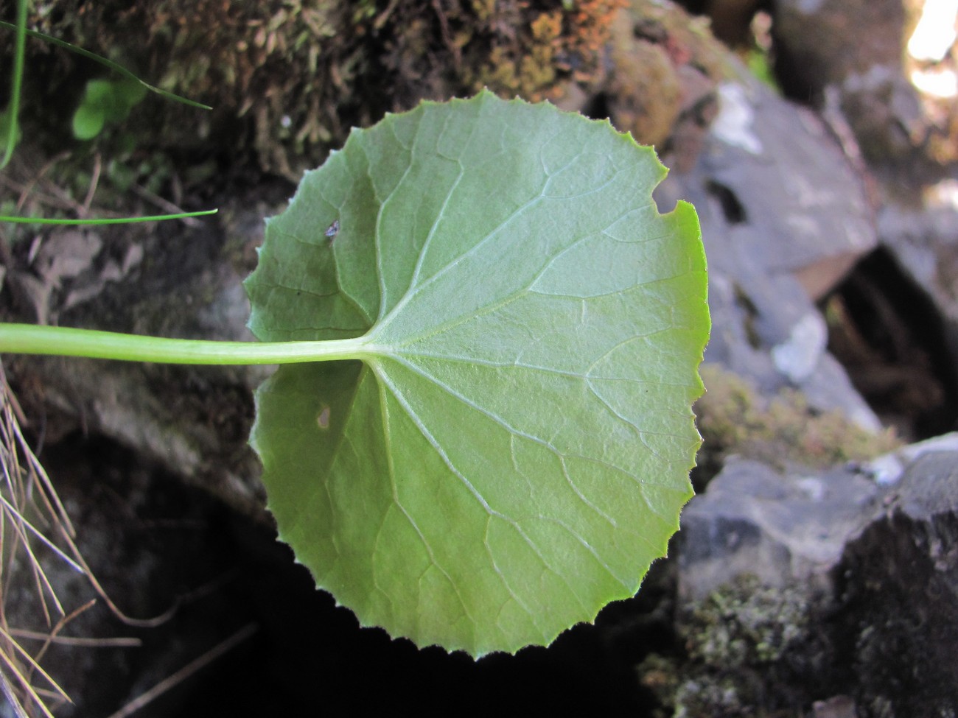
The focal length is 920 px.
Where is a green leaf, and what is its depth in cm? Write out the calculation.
Position in the image: (480, 372)
Edge pixels: (465, 647), (499, 99)
Size in the image = sqrt((499 - 465)^2 + (647 - 99)^2) = 549 px
Physical size: about 8.0 cm
Depth = focal length * physical size / size in the image = 920 * 8.0 / 549 = 13.4 cm
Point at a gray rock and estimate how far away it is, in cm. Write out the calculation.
Position in the image: (777, 240)
Edge pixels: (743, 71), (814, 407)
Size in the image = sqrt((814 - 743)^2 + (407 - 71)^2) = 343 px
Physical size: about 9.1 cm
Depth = focal length * physical size / size in the image = 920 * 9.1 / 343 = 24.4 cm
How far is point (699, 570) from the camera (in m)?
0.164
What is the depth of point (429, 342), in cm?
13.2
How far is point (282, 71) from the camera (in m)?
0.169
